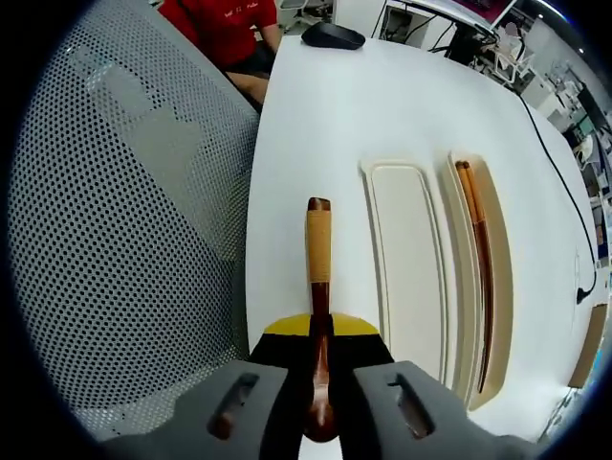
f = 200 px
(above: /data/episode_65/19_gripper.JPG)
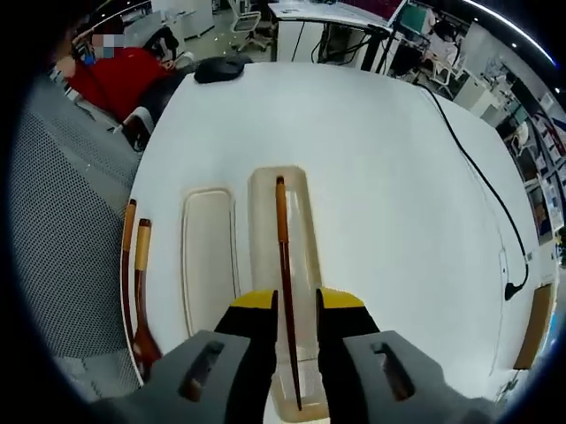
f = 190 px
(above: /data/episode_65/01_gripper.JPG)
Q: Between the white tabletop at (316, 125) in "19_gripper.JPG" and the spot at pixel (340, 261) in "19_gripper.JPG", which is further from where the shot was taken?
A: The white tabletop at (316, 125) in "19_gripper.JPG"
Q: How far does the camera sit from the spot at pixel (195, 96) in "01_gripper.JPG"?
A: Approx. 25 cm
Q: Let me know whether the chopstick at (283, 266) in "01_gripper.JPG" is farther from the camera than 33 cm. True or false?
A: False
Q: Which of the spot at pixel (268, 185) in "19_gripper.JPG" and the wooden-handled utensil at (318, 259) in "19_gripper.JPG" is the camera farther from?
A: The spot at pixel (268, 185) in "19_gripper.JPG"
